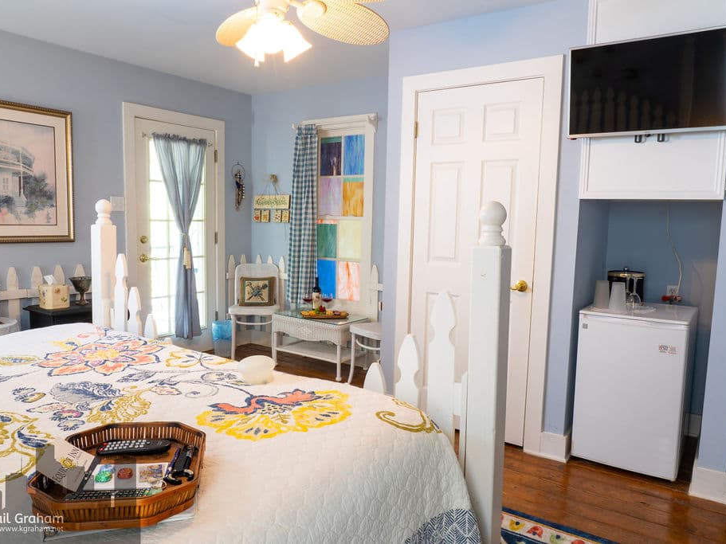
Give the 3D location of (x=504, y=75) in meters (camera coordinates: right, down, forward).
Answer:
(0.79, -1.10, 2.89)

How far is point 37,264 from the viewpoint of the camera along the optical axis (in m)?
3.56

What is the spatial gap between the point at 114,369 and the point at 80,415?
42 cm

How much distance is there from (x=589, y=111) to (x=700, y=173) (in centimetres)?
59

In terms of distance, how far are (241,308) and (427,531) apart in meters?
3.65

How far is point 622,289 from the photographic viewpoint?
285 centimetres

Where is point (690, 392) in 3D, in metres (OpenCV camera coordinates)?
(2.02, 0.74, 3.21)

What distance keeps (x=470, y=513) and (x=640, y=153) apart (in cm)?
203

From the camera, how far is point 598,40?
8.63 ft

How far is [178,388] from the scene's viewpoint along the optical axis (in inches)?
61.9

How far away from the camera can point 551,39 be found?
9.06 feet

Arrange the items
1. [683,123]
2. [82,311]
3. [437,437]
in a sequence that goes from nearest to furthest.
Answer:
[437,437]
[683,123]
[82,311]

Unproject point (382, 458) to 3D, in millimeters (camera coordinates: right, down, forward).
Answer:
(48, 448, 1236)

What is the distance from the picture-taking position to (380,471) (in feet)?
3.97

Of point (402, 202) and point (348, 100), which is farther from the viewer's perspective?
point (348, 100)

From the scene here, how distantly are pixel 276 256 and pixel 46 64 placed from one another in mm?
2399

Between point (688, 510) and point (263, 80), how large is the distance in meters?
4.21

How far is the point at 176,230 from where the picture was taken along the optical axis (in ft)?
14.7

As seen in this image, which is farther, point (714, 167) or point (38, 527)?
point (714, 167)

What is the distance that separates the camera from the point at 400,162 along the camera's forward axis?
10.7ft

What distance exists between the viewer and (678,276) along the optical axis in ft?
10.4

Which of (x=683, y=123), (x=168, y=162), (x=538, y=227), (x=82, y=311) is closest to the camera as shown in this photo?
(x=683, y=123)

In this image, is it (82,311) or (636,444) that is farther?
(82,311)
